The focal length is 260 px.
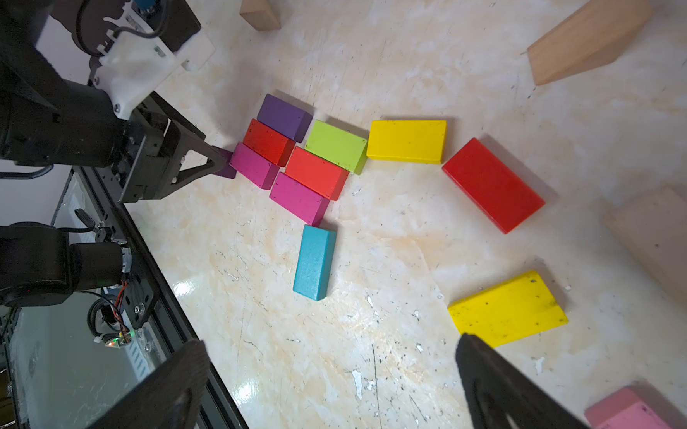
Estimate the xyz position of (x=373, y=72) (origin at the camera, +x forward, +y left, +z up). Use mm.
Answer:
(245, -27, 126)

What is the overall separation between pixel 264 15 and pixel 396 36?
6.17 inches

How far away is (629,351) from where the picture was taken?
0.166 m

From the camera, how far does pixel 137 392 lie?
0.068 m

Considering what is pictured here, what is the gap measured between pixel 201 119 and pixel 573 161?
0.403 metres

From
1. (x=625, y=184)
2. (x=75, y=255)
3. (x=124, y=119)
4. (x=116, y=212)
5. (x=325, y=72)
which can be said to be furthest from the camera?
(x=116, y=212)

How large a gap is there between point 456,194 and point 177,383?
0.201 metres

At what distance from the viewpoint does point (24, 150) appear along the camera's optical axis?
15.2 centimetres

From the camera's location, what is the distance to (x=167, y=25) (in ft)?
0.578

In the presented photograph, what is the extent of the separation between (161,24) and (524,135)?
0.272m

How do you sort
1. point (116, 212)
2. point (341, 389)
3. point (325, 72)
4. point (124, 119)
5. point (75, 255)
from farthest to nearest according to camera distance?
point (116, 212) → point (75, 255) → point (325, 72) → point (341, 389) → point (124, 119)

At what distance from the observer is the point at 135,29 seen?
180mm

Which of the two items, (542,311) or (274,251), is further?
(274,251)

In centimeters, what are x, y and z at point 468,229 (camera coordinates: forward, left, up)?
(20.5, -9.5, -1.0)

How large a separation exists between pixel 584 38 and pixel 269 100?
257mm

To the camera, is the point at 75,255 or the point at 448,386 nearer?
the point at 448,386

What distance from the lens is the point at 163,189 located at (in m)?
0.225

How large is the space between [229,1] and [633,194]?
0.462 metres

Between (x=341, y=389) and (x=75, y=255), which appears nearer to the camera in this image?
(x=341, y=389)

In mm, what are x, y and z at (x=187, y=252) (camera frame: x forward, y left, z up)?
(345, 213, -47)

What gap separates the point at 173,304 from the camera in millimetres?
350

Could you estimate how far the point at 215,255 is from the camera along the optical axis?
0.322m

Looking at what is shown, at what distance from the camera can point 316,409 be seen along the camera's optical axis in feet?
0.821
